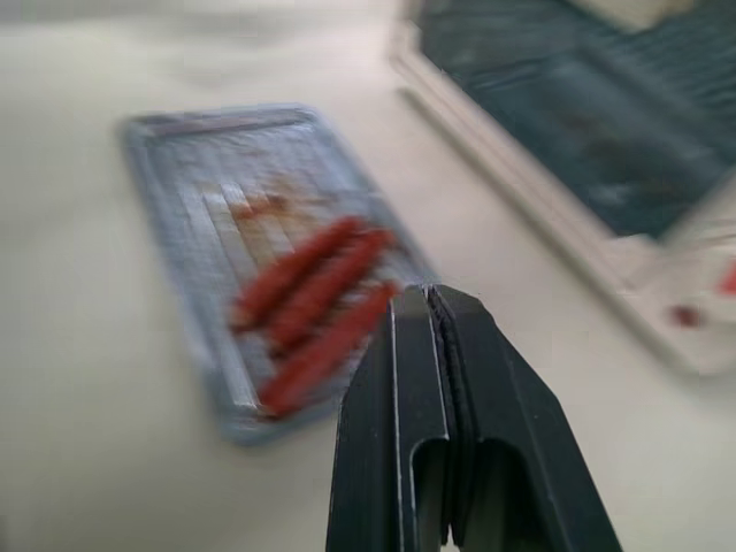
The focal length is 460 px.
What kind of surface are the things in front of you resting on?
They are resting on a plain, pale off-white surface.
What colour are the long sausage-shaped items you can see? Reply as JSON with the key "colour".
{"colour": "red"}
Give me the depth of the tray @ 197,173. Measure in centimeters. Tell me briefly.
Somewhere near 28.6 cm.
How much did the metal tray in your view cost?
I can't tell what the tray cost just from looking at it.
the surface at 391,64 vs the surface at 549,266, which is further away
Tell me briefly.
The surface at 391,64 is more distant.
